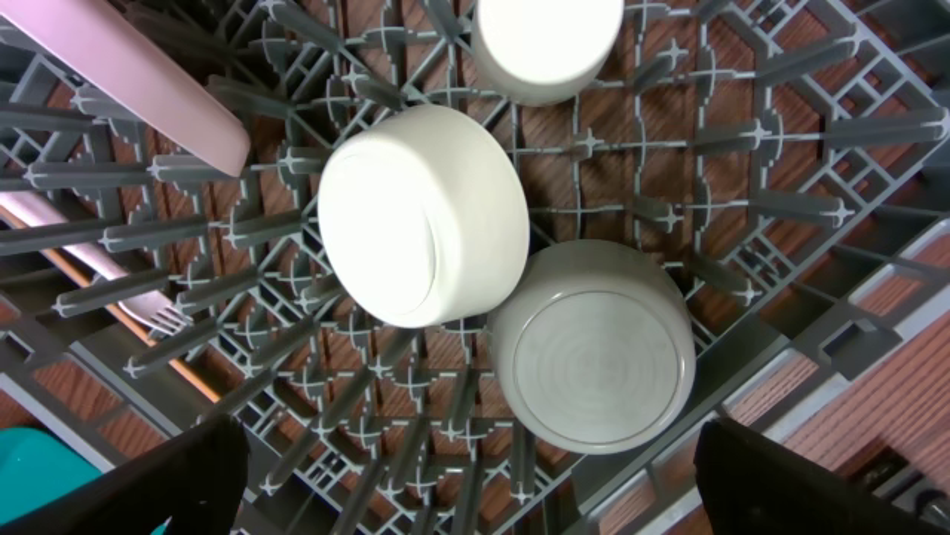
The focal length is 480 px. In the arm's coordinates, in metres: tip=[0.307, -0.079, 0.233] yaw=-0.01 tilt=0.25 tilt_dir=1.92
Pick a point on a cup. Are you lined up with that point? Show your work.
Cup: pixel (591, 348)
Going straight down, the gripper lands at: (498, 278)
Offset right in the picture ≈ 0.047 m
Offset up in the picture ≈ -0.036 m
Picture right, in the arm's axes = (cos(yaw), sin(yaw)) = (cos(-0.01), sin(-0.01)) = (1.000, -0.010)
Picture up, in the arm's axes = (-sin(yaw), cos(yaw)) = (0.010, 1.000)
Move = offset right * picture right + offset up * picture up = 0.047 * (1.000, -0.010) + (-0.036) * (0.010, 1.000) = (0.047, -0.036) m
New position = tip + move = (0.307, -0.079) + (0.047, -0.036) = (0.354, -0.115) m
Length of the move = sqrt(0.047^2 + (-0.036)^2) = 0.059 m
Lined up (within 0.02 m)? 0.059 >= 0.02, so no
